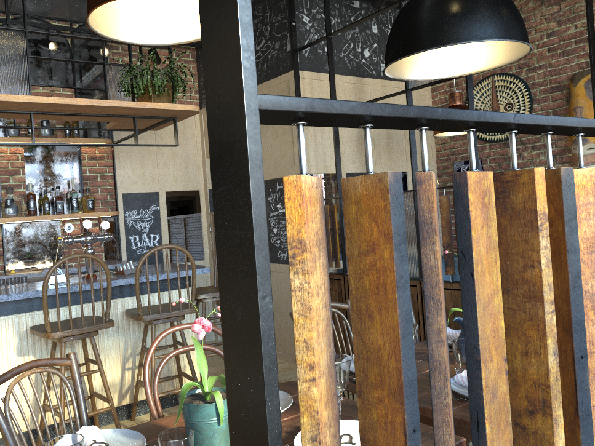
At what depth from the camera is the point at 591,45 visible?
2757 mm

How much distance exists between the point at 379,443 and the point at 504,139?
5014mm

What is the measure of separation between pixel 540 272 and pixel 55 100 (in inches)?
132

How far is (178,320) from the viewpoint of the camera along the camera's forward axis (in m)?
3.51

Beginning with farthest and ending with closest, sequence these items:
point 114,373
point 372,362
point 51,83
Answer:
point 51,83, point 114,373, point 372,362

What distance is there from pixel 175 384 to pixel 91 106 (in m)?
2.04

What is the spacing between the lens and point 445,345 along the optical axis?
0.48 meters

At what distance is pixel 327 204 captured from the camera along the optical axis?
473 centimetres

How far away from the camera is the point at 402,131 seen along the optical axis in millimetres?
5357

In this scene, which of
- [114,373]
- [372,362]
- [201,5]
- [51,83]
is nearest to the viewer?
[201,5]

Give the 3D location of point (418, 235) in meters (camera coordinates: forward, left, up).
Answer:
(3.66, -0.79, -0.08)

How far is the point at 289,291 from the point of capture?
189 inches

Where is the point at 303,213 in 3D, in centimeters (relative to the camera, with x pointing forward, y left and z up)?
(38, 0, 1)

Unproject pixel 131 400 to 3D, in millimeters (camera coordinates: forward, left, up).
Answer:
(3673, 1138, -1223)

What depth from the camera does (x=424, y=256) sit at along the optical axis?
1.57 ft

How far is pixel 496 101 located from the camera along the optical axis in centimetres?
503

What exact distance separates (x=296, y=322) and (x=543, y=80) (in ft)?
16.4

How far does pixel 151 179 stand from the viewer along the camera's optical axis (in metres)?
5.49

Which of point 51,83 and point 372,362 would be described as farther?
point 51,83

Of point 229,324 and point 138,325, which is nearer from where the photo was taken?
point 229,324

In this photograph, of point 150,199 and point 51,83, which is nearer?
point 51,83

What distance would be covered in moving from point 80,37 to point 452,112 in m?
3.78

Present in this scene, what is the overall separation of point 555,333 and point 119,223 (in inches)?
200
